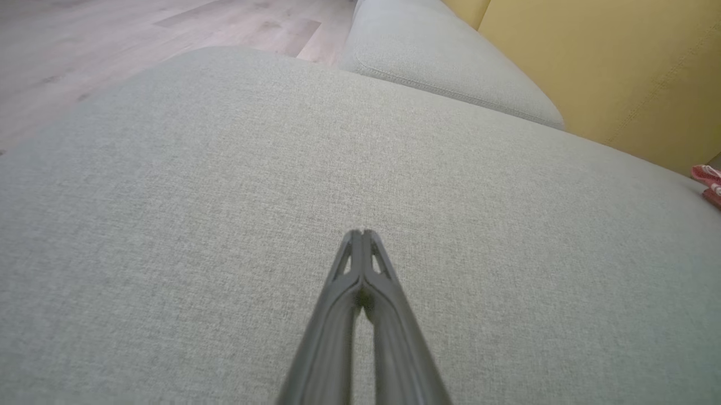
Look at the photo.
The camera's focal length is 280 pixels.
I'd like the distance from the camera to the surface at [567, 360]. Measure in centimetres. Just the number.
=> 16.9
What's the camera's distance to the surface at [234, 233], in centimetres? Just the number.
=> 17.2
What depth does the camera see the surface at [121, 110] at, in centimetres? Just the number.
=> 23.5
How far from the camera would you say the surface at [564, 388] is, in centimetres? Just the number.
=> 16.0
Depth estimate for the surface at [176, 333], please. Measure in centimetres. Just the number.
=> 13.5
Could you estimate how far the surface at [126, 210] is from the camera, in centimetres? Just the number.
=> 16.8
